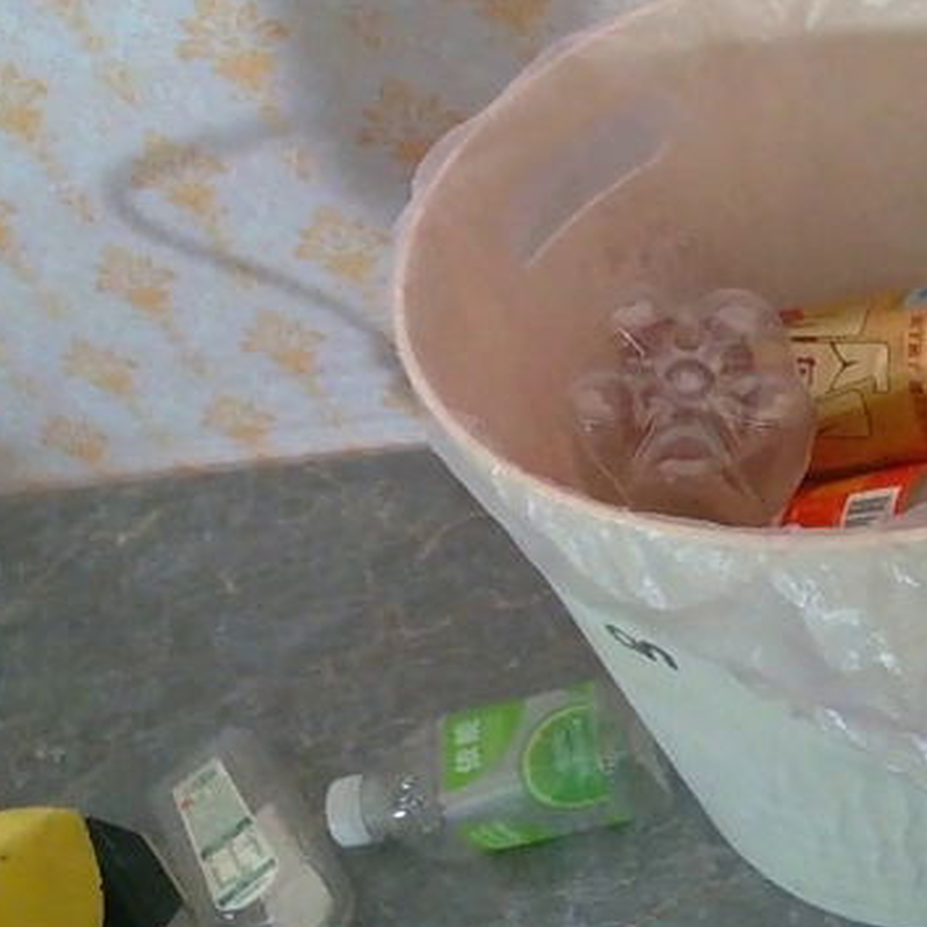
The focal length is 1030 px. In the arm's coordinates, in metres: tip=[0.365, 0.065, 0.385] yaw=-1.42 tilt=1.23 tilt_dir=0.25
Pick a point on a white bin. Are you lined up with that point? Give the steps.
White bin: pixel (909, 718)
Where the gripper would land, going straight down: below the picture
Gap right in the picture ≈ 0.033 m
Gap up in the picture ≈ 0.066 m
Picture right, in the arm's axes = (cos(yaw), sin(yaw)) = (cos(-1.42), sin(-1.42)) = (0.150, -0.989)
Picture up, in the arm's axes = (-sin(yaw), cos(yaw)) = (0.989, 0.150)
Move = gap right × picture right + gap up × picture up = 0.033 × (0.150, -0.989) + 0.066 × (0.989, 0.150) = (0.070, -0.023) m
Target = tip + move = (0.365, 0.065) + (0.070, -0.023) = (0.435, 0.042) m
Length of the move = √(0.070² + (-0.023)²) = 0.074 m
Lined up (within 0.02 m)? 0.074 ≥ 0.02, so no
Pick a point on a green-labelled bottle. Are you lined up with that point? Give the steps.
Green-labelled bottle: pixel (502, 768)
Where the gripper would land, going straight down: below the picture
Gap right in the picture ≈ -0.134 m
Gap up in the picture ≈ 0.180 m
Picture right, in the arm's axes = (cos(yaw), sin(yaw)) = (cos(-1.42), sin(-1.42)) = (0.150, -0.989)
Picture up, in the arm's axes = (-sin(yaw), cos(yaw)) = (0.989, 0.150)
Move = gap right × picture right + gap up × picture up = -0.134 × (0.150, -0.989) + 0.180 × (0.989, 0.150) = (0.158, 0.160) m
Target = tip + move = (0.365, 0.065) + (0.158, 0.160) = (0.523, 0.225) m
Length of the move = √(0.158² + 0.160²) = 0.225 m
Lined up (within 0.02 m)? 0.225 ≥ 0.02, so no
